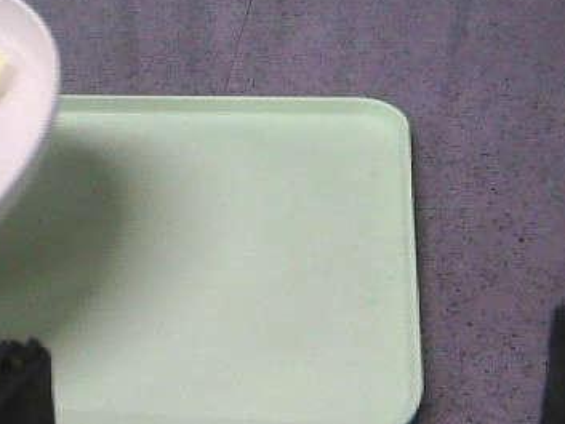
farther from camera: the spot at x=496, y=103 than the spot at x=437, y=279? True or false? true
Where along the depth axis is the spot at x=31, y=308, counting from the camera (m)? 0.406 metres
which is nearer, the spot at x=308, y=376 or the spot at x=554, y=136 the spot at x=308, y=376
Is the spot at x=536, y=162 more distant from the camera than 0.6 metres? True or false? false
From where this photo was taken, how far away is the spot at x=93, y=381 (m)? 0.368 metres
